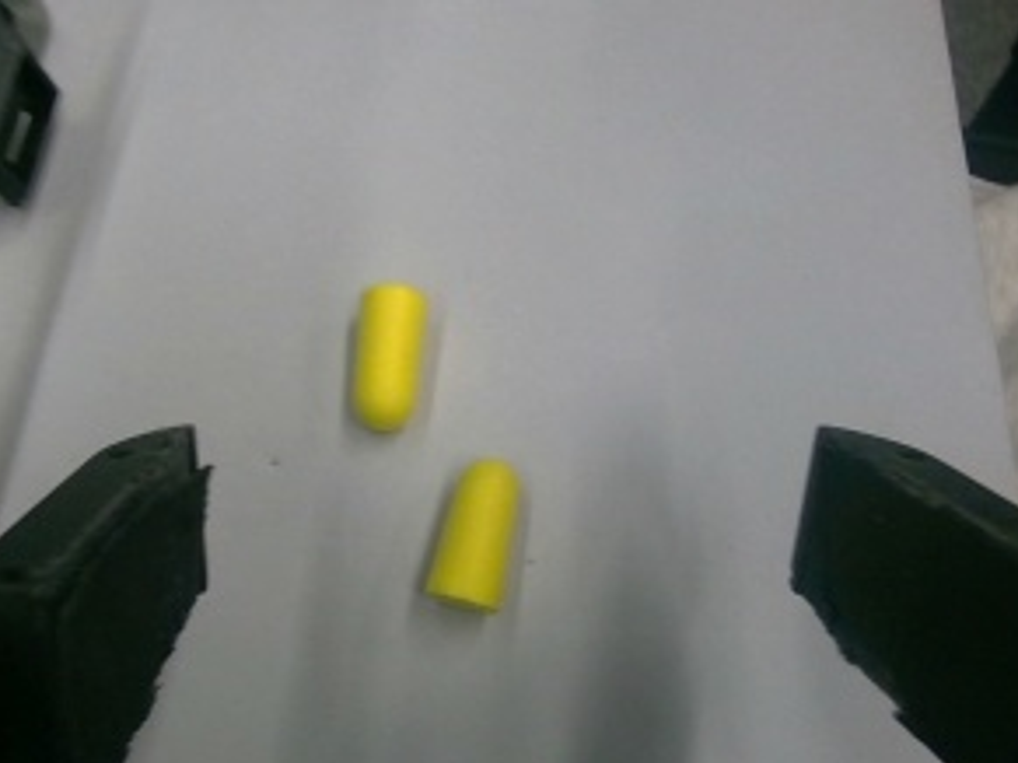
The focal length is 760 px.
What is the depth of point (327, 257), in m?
0.150
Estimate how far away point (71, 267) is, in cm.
15.0
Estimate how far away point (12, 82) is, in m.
0.138
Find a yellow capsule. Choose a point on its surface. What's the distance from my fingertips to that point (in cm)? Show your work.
Where the fingertips would meet: at (498, 470), depth ≈ 11.4 cm
Yellow capsule: at (393, 306), depth ≈ 13.3 cm
Forward = object depth - fingertip depth = 13.3 - 11.4 = 1.9 cm
Right of the fingertips ≈ -1.7 cm
Down from the fingertips ≈ -2.7 cm
Distance = √(forward² + right² + down²) = √(1.9² + (-1.7)² + (-2.7)²) = 3.7 cm
